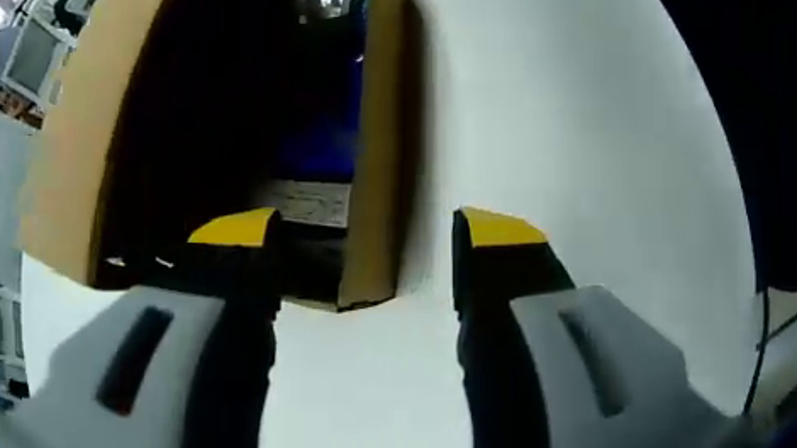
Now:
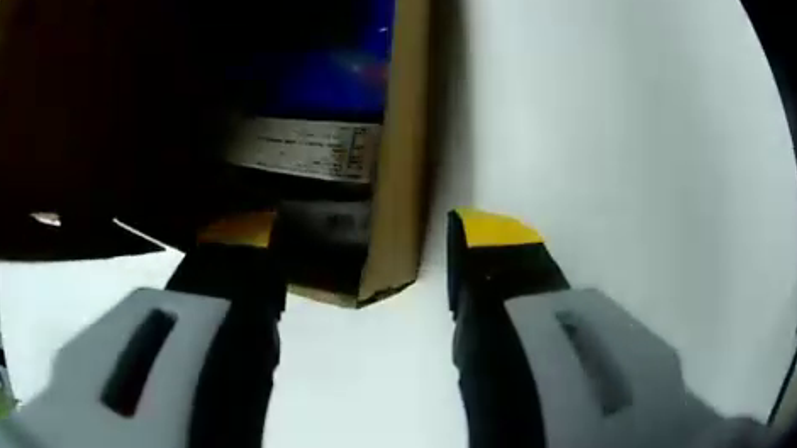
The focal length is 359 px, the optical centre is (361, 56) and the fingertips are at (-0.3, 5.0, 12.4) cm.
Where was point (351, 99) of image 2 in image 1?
[337, 162]
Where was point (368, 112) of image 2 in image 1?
[348, 173]
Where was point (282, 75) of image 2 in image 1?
[283, 145]
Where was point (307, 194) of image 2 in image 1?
[304, 234]
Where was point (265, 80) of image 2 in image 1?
[270, 149]
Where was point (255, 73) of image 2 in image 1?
[262, 144]
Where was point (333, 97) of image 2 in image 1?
[322, 161]
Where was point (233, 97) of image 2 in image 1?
[246, 163]
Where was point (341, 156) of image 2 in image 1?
[327, 207]
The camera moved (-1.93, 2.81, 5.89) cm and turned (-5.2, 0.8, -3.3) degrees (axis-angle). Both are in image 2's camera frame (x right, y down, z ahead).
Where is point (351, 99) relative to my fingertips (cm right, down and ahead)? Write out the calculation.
In image 1: (337, 162)
Lens distortion: too large to triangulate
Depth by eye ≈ 17.8 cm
Right of the camera = (x − centre x) × depth / focal length = (351 − 361) × 17.8 / 359 = -0.5 cm
Down from the camera = (y − centre y) × depth / focal length = (99 − 56) × 17.8 / 359 = 2.1 cm
From the fingertips = (right, down, depth) − fingertips = (-0.5, 2.1, 17.8) − (-0.3, 5.0, 12.4) = (-0.2, -2.9, 5.4) cm
Would closing now pinch that exact spot? no
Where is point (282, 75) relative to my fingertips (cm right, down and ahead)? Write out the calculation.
In image 1: (283, 145)
Lens distortion: too large to triangulate
Depth by eye ≈ 20.0 cm
Right of the camera = (x − centre x) × depth / focal length = (282 − 361) × 20.0 / 359 = -4.4 cm
Down from the camera = (y − centre y) × depth / focal length = (75 − 56) × 20.0 / 359 = 1.1 cm
From the fingertips = (right, down, depth) − fingertips = (-4.4, 1.1, 20.0) − (-0.3, 5.0, 12.4) = (-4.1, -3.9, 7.6) cm
Would closing now pinch that exact spot? no
